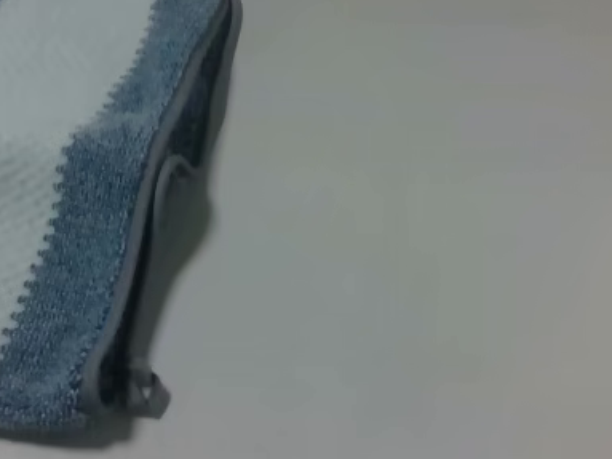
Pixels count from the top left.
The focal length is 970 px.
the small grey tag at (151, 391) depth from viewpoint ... 405 mm.
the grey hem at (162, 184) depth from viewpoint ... 436 mm.
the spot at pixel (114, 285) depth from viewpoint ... 413 mm.
